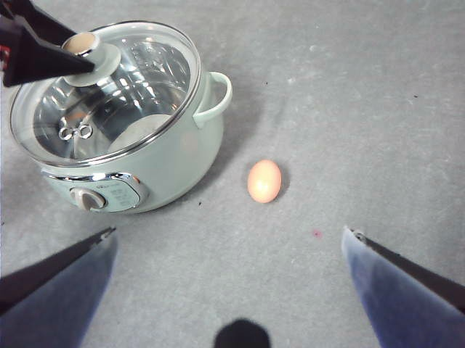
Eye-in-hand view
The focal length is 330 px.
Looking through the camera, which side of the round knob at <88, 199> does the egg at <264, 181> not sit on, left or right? left
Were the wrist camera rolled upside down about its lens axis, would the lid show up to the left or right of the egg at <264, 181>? right
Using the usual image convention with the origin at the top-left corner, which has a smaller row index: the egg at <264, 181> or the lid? the lid
